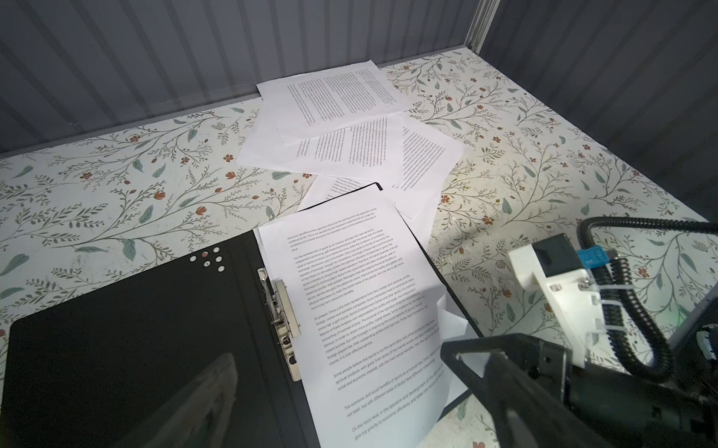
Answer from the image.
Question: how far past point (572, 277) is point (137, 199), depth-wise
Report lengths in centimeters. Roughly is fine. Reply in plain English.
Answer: Relative to point (572, 277), point (137, 199) is further back by 20 cm.

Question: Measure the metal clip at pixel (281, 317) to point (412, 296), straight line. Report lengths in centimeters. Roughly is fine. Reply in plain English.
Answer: The vector from the metal clip at pixel (281, 317) to point (412, 296) has a length of 17 cm.

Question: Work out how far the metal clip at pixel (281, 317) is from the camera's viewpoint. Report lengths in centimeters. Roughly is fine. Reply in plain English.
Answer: The picture puts the metal clip at pixel (281, 317) at a depth of 31 cm.

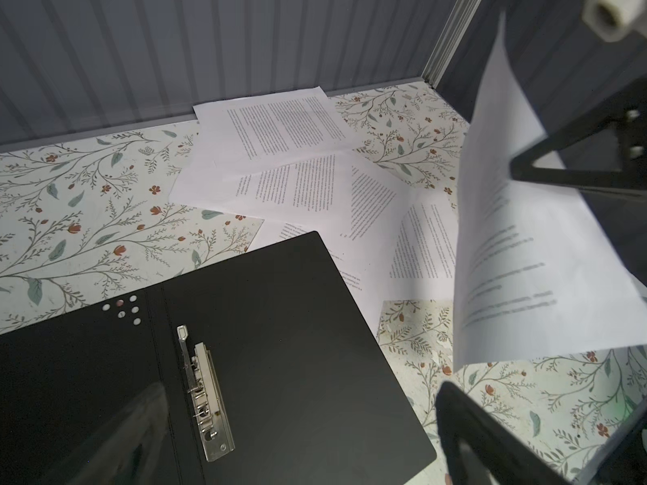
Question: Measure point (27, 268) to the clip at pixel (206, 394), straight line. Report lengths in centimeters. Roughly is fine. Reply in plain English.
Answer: The vector from point (27, 268) to the clip at pixel (206, 394) has a length of 28 cm.

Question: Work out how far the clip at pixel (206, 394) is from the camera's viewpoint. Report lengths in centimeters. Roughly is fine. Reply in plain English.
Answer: The picture puts the clip at pixel (206, 394) at a depth of 28 cm.

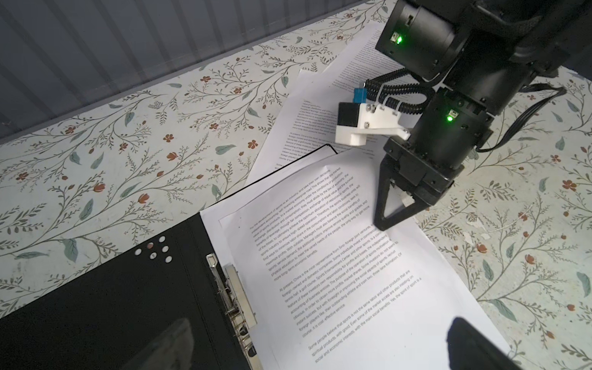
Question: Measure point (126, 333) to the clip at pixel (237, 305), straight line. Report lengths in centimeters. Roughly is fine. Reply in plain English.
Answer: The vector from point (126, 333) to the clip at pixel (237, 305) has a length of 12 cm.

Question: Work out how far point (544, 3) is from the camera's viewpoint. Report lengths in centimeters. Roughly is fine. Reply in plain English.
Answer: The picture puts point (544, 3) at a depth of 15 cm.

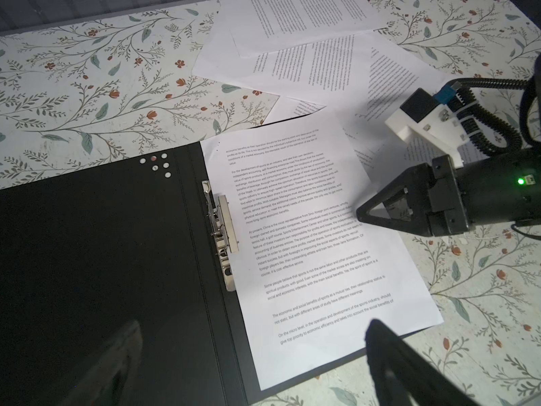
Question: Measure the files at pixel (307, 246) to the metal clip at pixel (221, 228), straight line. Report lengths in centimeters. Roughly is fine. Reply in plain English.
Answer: The vector from the files at pixel (307, 246) to the metal clip at pixel (221, 228) has a length of 11 cm.

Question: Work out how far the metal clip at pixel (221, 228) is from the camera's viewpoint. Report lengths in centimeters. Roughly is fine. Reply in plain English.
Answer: The picture puts the metal clip at pixel (221, 228) at a depth of 28 cm.

